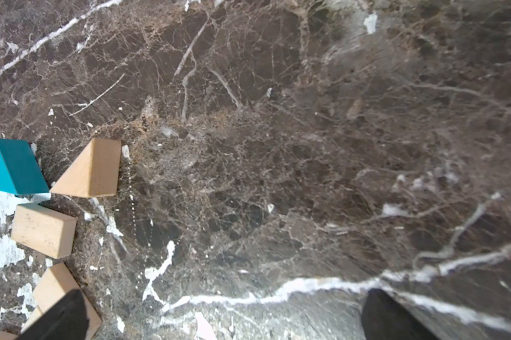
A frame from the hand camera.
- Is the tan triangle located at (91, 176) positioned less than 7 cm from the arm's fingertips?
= nope
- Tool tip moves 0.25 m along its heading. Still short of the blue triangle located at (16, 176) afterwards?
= nope
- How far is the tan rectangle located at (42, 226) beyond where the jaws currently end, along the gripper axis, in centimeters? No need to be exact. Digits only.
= 12
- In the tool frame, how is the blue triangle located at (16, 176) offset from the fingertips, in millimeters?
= 175 left, 43 down and 140 forward
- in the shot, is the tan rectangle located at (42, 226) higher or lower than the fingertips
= higher
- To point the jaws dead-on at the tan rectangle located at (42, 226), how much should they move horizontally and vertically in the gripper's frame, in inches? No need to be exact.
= 6 left and 3 down
